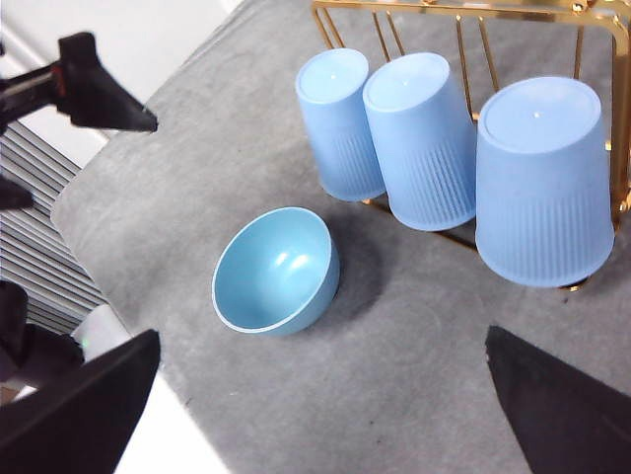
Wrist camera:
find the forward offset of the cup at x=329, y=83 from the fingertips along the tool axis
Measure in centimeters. 23.7
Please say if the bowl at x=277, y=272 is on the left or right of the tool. left
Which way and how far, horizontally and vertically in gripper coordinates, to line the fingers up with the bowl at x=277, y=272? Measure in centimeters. 4.4 left, 11.5 down
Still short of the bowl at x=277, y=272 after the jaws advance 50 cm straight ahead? no
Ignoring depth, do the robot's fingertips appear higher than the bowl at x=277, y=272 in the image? no
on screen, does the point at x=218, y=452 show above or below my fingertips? below
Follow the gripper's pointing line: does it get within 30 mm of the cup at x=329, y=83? no
